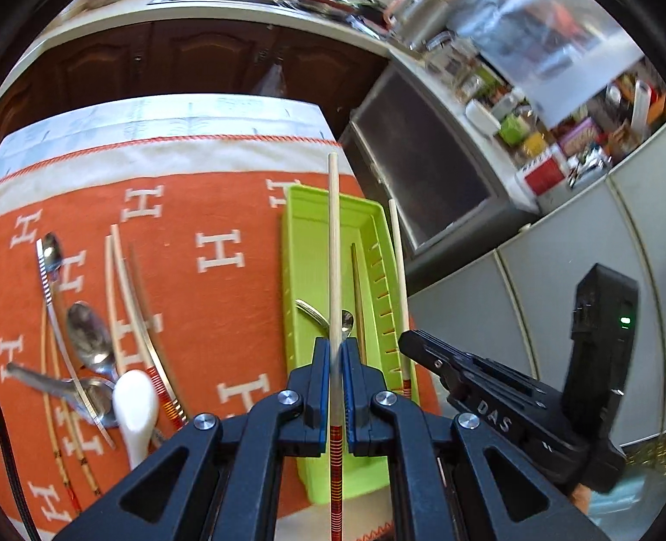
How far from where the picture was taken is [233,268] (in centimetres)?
24.8

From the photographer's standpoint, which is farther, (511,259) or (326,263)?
(511,259)

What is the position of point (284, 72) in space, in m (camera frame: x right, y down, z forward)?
(-0.146, -0.613, 0.644)

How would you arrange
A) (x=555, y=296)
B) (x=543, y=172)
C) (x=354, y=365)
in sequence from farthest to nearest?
(x=543, y=172) > (x=555, y=296) > (x=354, y=365)

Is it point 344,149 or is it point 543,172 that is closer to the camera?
point 543,172

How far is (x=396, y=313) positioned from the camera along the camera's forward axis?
26.5 cm

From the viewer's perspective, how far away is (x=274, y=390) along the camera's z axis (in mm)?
217

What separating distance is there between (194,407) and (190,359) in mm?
41

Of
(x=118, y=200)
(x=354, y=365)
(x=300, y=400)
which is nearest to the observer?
(x=300, y=400)

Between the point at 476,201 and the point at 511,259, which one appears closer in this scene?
the point at 511,259

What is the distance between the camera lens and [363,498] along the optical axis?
195 mm

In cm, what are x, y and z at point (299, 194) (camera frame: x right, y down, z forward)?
(-3.5, -8.1, 27.4)

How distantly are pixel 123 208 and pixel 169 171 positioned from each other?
73mm

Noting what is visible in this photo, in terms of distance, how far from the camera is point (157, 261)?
0.21m

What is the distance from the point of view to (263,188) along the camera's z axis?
304mm

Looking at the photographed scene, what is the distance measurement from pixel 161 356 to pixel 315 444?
0.602 feet

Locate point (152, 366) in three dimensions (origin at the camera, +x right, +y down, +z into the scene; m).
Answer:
(-0.150, 0.079, 0.174)

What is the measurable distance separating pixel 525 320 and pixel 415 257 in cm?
34.9

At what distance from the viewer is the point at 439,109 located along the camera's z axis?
55.2 centimetres

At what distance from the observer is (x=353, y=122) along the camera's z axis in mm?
853

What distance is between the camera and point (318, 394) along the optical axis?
81 millimetres

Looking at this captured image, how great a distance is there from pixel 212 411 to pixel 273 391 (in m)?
0.06

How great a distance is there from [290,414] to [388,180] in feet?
2.60
